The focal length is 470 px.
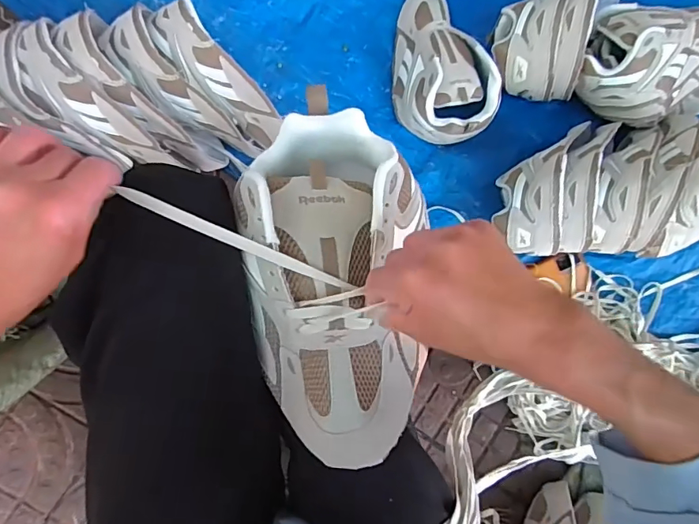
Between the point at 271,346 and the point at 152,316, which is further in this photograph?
the point at 271,346

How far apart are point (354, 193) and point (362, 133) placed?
52 millimetres

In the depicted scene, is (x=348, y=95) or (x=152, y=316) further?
(x=348, y=95)

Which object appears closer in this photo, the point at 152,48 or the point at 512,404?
the point at 152,48

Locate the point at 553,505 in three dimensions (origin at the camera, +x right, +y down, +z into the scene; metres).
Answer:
(0.298, 0.357, 0.699)

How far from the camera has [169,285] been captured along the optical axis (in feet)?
1.005

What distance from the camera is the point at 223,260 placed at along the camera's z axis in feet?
1.045

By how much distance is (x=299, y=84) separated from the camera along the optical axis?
72.9 cm

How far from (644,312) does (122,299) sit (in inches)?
31.85

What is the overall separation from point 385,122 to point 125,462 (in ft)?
1.980

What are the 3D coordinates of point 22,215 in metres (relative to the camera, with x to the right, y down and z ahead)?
(-0.161, -0.023, 0.228)

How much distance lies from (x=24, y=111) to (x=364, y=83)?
46.5 cm

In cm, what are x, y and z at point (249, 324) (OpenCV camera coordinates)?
(-7.3, 4.5, 33.9)

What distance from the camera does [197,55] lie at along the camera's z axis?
566 mm

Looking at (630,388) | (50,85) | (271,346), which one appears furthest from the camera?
(50,85)

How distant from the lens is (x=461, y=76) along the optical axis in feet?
2.288

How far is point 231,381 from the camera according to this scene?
33.6 cm

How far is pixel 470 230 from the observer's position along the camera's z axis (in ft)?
0.875

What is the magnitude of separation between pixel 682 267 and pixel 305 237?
76.8 centimetres

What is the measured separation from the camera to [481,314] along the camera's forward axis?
245 millimetres

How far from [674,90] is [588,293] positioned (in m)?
0.323

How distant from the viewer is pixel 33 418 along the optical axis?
64.5cm

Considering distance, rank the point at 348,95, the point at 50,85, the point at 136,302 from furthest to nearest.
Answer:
the point at 348,95
the point at 50,85
the point at 136,302
